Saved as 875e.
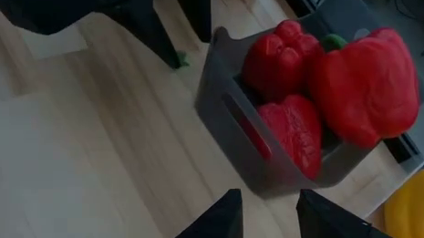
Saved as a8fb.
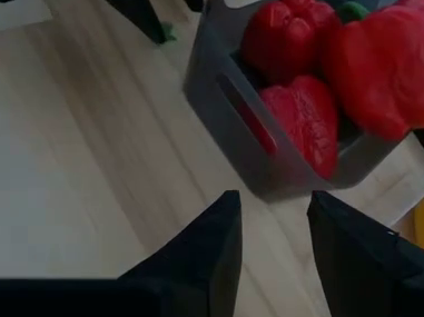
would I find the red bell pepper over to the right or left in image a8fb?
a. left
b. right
b

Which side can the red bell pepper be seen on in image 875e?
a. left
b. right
b

